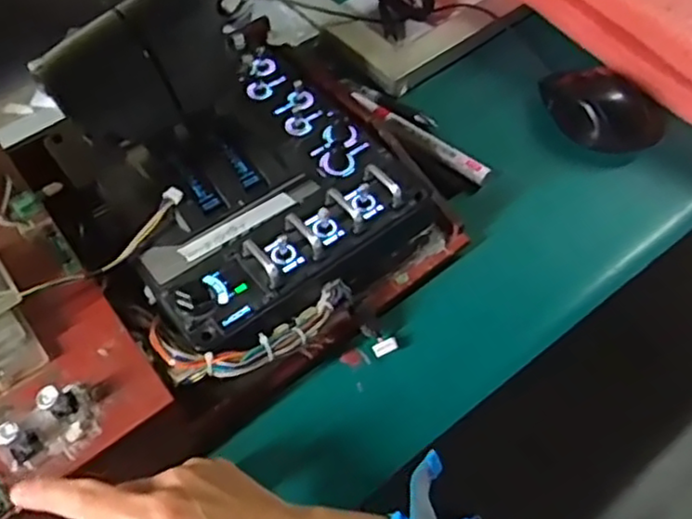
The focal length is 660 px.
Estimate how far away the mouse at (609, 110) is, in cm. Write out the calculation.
Opposite edges: (547, 110), (662, 110)
Actual size across the line of sight ≈ 9.5 cm
Size in pixels = 662 - 547 = 115 px
Distance = focal length × actual size / size in pixels = 660 × 9.5 / 115 = 54.5 cm
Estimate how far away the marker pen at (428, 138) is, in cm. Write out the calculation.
Opposite edges: (349, 90), (486, 181)
Actual size across the line of sight ≈ 13.7 cm
Size in pixels = √((486 - 349)² + (181 - 90)²) = 164 px
Distance = focal length × actual size / size in pixels = 660 × 13.7 / 164 = 55.1 cm
